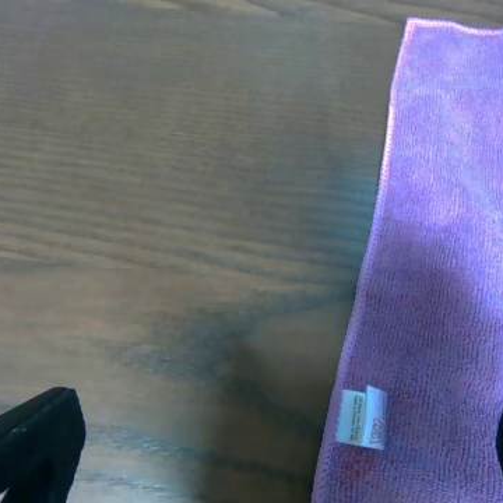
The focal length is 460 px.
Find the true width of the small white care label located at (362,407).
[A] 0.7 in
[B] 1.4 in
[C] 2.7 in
[A]
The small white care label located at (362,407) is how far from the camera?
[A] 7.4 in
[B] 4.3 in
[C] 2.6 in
[A]
